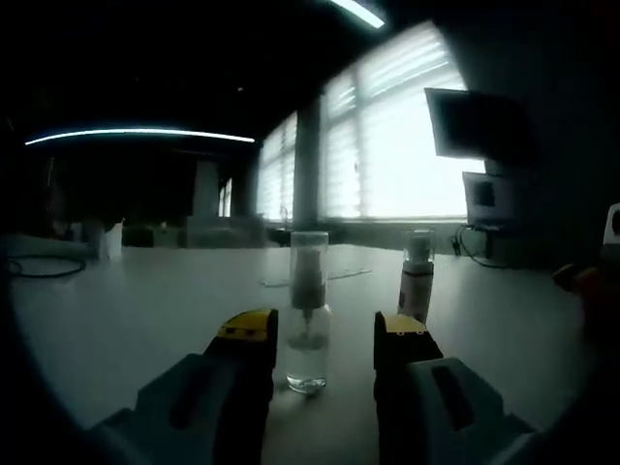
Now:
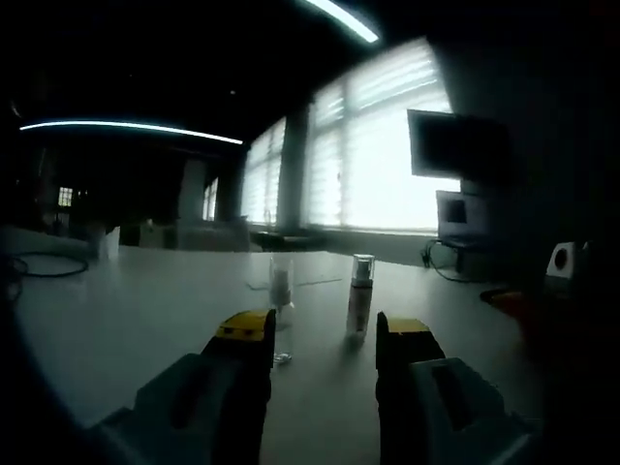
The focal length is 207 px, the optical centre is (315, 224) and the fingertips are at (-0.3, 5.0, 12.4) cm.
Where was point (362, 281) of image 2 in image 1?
[420, 265]
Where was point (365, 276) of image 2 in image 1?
[423, 258]
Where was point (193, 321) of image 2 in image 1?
[200, 321]
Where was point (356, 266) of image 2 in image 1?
[410, 246]
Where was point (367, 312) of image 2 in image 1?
[426, 306]
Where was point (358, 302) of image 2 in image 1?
[414, 294]
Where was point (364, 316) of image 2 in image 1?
[423, 310]
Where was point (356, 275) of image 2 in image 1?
[411, 257]
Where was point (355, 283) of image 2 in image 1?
[410, 268]
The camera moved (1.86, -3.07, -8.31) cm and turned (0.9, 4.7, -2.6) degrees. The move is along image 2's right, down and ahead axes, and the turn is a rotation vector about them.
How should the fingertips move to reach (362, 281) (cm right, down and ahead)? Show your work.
Same point in image 1: (420, 265)
Lens distortion: too large to triangulate
Estimated depth ≈ 26.0 cm
Right of the camera ≈ 6.3 cm
Down from the camera ≈ 7.5 cm
From the fingertips = (right, down, depth) − fingertips = (6.3, 7.5, 26.0) − (-0.3, 5.0, 12.4) = (6.6, 2.5, 13.6) cm
Between the fingers? no
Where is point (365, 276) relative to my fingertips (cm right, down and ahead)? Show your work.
Same point in image 1: (423, 258)
Lens distortion: too large to triangulate
Estimated depth ≈ 26.2 cm
Right of the camera ≈ 6.7 cm
Down from the camera ≈ 6.9 cm
From the fingertips = (right, down, depth) − fingertips = (6.7, 6.9, 26.2) − (-0.3, 5.0, 12.4) = (7.0, 1.9, 13.8) cm
Between the fingers? no
